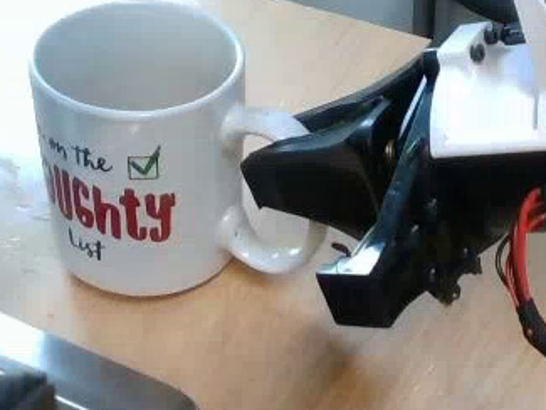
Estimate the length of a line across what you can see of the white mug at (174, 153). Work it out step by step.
True size ≈ 11.7 cm
Opposite edges: (145, 0), (199, 284)
Size in pixels = √((199 - 145)² + (284 - 0)²) = 289 px
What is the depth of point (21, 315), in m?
0.421
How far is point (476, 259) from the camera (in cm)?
33.5
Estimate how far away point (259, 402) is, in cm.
39.0
